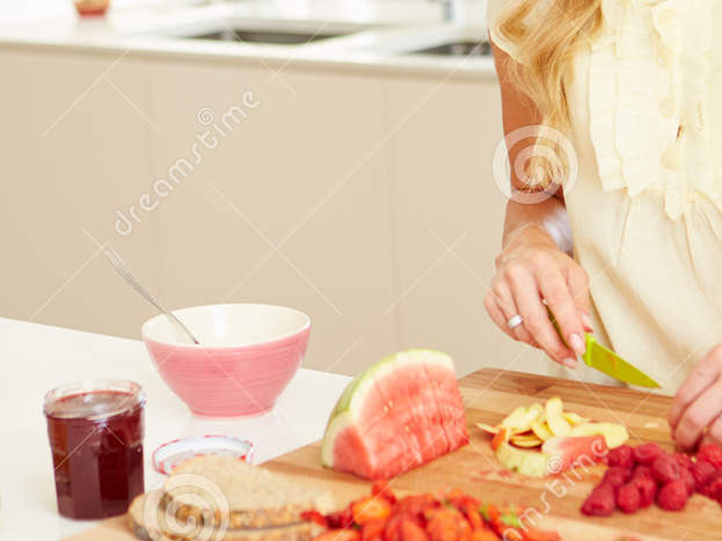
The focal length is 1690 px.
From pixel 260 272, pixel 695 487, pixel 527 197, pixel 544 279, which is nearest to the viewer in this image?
pixel 695 487

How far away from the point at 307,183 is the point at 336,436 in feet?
7.30

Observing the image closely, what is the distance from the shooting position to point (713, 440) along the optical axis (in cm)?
148

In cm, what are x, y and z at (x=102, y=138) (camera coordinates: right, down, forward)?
(-61, -31, 404)

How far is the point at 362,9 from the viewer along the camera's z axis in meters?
4.34

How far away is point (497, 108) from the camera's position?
3.35m

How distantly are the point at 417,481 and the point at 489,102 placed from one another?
198 centimetres

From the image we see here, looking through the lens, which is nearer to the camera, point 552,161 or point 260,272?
point 552,161

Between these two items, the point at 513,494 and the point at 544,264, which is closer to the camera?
the point at 513,494

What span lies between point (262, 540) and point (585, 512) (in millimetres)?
258

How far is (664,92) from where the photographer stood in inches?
71.3

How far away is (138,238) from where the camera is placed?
404cm

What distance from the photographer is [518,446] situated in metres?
1.51

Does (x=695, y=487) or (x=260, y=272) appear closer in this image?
(x=695, y=487)

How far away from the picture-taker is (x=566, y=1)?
187 cm

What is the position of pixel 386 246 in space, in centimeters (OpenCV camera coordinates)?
(5, -5, 360)

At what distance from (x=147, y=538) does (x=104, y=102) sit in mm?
2733

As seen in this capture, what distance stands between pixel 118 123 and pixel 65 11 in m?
2.70

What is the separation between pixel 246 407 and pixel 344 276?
1.94m

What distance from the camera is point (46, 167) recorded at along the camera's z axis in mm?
4162

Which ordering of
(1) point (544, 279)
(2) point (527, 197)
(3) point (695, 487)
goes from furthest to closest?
(2) point (527, 197) > (1) point (544, 279) > (3) point (695, 487)

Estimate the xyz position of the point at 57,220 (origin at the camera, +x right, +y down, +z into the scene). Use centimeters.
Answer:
(-74, -12, 418)

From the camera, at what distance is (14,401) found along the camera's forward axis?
72.1 inches
